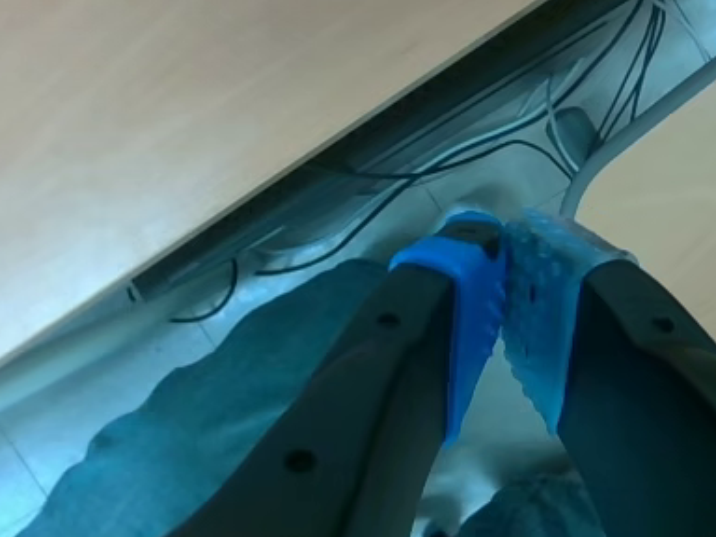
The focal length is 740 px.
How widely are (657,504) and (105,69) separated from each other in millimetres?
419

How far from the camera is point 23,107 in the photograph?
445 millimetres

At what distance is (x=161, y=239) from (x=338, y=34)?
0.528ft

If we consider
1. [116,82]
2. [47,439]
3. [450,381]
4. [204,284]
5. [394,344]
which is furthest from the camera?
[47,439]

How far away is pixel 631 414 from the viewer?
0.088 meters

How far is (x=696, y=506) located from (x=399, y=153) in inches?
22.41

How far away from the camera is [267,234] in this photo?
27.61 inches

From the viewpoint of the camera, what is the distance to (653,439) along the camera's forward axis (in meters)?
0.083

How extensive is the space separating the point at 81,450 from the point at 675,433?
4.887 feet

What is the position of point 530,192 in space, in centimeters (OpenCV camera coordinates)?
(26.5, -11.6, 110.3)

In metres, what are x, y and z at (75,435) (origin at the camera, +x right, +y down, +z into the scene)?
(-0.513, 0.304, 1.426)

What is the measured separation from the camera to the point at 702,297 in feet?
1.184

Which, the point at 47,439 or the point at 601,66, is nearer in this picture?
the point at 601,66

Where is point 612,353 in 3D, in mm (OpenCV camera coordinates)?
(32, 11, 92)

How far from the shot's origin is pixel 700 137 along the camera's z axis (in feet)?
1.135

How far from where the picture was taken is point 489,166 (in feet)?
3.644

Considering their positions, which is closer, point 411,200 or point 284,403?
point 284,403

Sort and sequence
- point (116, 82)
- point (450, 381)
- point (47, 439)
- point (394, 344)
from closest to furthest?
point (394, 344), point (450, 381), point (116, 82), point (47, 439)

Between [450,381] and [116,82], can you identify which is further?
[116,82]

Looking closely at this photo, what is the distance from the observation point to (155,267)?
637 millimetres

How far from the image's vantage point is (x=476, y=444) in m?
1.207

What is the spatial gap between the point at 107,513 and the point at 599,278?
2.333 ft

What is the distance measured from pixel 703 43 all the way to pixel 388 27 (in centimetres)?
76.3
